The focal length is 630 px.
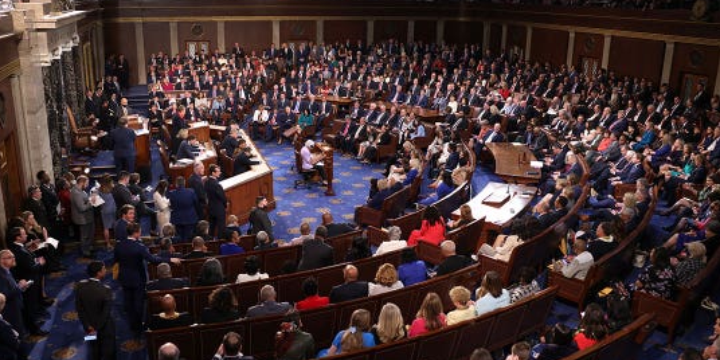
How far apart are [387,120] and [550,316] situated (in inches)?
434

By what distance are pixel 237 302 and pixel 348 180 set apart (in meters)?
8.66

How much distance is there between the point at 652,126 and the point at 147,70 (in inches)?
821

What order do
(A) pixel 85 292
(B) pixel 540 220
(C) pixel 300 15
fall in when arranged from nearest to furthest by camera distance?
(A) pixel 85 292 < (B) pixel 540 220 < (C) pixel 300 15

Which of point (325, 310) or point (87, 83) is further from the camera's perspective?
point (87, 83)

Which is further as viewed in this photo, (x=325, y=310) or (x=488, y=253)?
(x=488, y=253)

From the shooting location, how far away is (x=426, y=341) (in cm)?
610

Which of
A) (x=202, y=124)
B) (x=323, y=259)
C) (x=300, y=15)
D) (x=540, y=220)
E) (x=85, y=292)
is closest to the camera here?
(x=85, y=292)

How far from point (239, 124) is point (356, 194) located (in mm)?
8229

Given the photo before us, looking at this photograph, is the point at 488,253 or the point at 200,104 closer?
the point at 488,253

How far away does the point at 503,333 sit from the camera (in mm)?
6988

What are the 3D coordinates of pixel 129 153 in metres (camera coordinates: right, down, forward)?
(-4.90, -0.56, 13.33)

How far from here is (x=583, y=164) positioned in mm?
13105

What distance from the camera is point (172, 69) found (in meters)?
23.5

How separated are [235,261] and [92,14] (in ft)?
54.2

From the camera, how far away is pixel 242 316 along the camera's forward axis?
729 centimetres

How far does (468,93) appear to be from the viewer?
20.9 m

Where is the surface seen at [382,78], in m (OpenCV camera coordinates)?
(0.79, -3.64, 22.87)

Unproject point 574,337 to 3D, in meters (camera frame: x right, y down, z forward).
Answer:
(2.09, 1.54, 6.21)

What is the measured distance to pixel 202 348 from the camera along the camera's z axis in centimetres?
624

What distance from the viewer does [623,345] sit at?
629 cm

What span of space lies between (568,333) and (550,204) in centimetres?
554

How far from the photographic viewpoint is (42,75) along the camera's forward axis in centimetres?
1122
